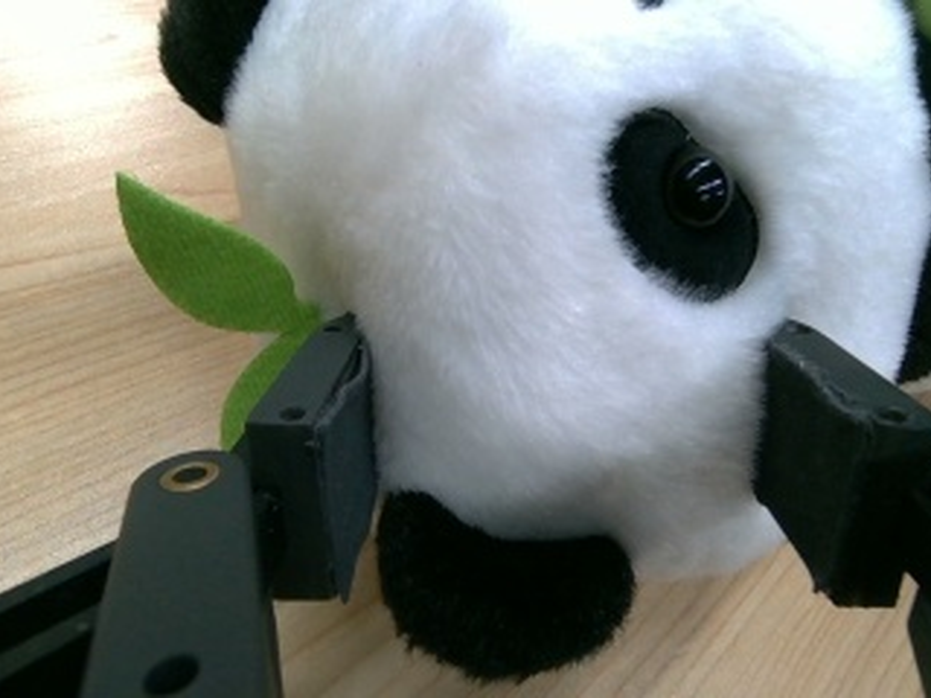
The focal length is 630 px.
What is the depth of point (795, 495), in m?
0.07
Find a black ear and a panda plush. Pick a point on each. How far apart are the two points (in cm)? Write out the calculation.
Black ear: at (510, 606), depth ≈ 7.8 cm
Panda plush: at (586, 184), depth ≈ 7.6 cm
Offset across the image ≈ 5.3 cm
Depth offset = 7.8 − 7.6 = 0.2 cm
Straight-line distance = √(offset across the image² + depth offset²) = √(5.3² + 0.2²) = 5.3 cm
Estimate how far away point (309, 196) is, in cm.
8.8
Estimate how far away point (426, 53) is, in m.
0.07
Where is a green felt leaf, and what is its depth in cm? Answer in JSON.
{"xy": [213, 269], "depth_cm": 10.2}
